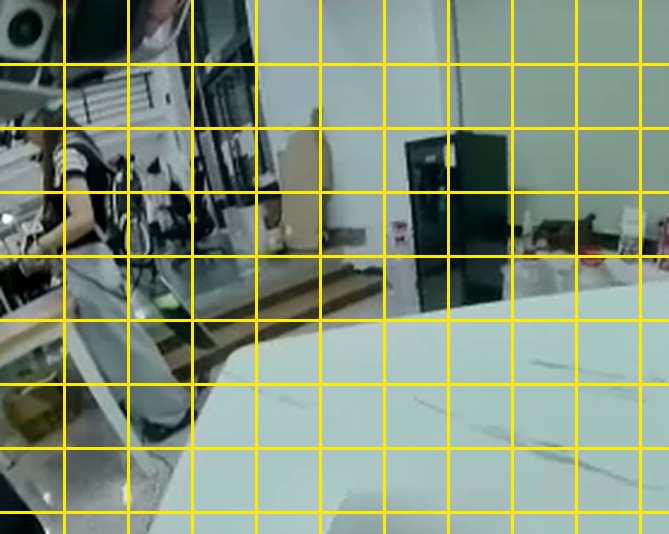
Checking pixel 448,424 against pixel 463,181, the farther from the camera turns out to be pixel 463,181.
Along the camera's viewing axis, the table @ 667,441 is 6.6 inches out.
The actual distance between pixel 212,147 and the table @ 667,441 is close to 310.4 inches.
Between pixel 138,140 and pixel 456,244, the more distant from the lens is pixel 138,140.
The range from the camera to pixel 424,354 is 14.3 inches.
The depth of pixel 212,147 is 285.4 inches.
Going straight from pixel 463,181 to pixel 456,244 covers 13.9 inches.
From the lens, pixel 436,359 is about 13.7 inches away.
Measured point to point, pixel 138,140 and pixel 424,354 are 386.5 inches apart.
